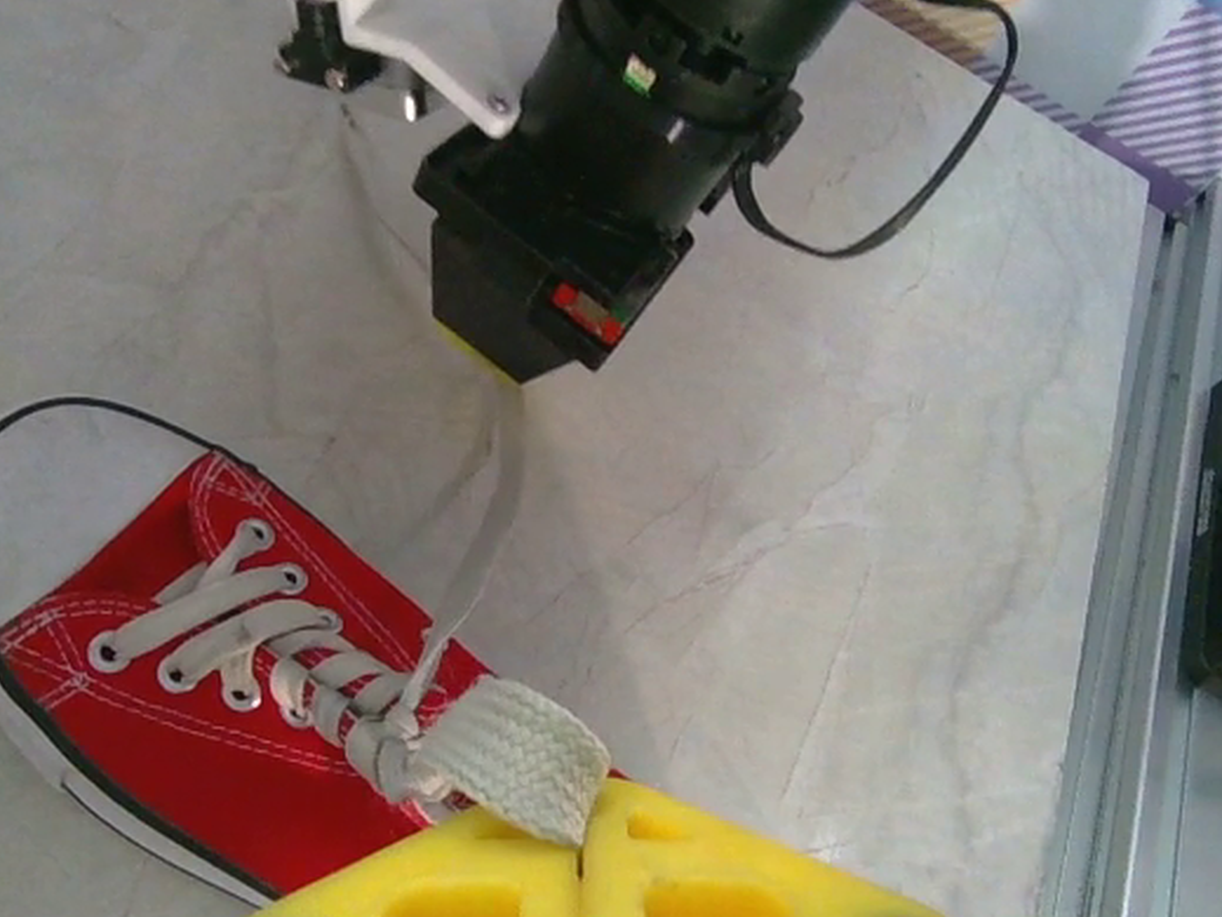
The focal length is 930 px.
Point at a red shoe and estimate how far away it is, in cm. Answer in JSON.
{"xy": [172, 636], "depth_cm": 22.1}
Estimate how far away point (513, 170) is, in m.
0.236
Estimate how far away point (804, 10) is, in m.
0.192
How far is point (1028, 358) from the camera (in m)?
0.448
